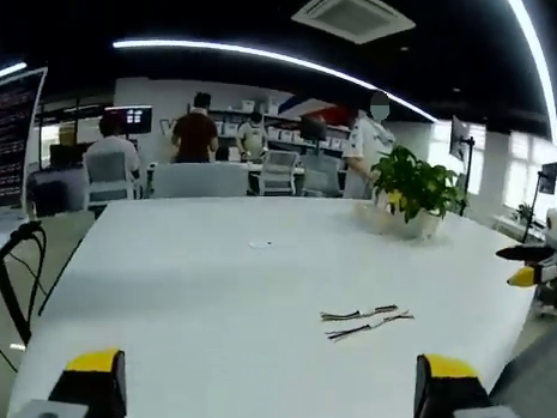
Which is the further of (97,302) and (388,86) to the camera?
(388,86)

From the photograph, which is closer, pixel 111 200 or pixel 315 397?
pixel 315 397

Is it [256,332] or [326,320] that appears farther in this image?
[326,320]

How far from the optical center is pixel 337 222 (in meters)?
0.952

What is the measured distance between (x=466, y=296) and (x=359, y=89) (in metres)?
6.110

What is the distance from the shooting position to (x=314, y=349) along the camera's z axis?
29.8 centimetres

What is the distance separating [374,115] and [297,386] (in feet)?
6.181

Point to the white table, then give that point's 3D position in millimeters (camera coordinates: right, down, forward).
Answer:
(194, 289), at (-148, 138, 411)

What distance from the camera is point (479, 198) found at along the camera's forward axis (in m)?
4.278

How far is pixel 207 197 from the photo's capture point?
3.906 ft

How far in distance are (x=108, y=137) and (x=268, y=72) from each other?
4507mm

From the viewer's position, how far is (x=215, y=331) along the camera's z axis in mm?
312

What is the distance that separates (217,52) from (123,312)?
5.203 meters

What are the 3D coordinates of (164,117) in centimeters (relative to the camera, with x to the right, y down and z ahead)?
(-241.8, -202.7, 483.6)

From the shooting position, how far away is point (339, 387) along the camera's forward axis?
0.763 feet

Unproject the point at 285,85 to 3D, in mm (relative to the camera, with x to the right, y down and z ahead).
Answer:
(178, -2971, 5564)

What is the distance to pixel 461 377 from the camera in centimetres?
6.4

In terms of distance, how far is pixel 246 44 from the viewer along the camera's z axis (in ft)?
11.244
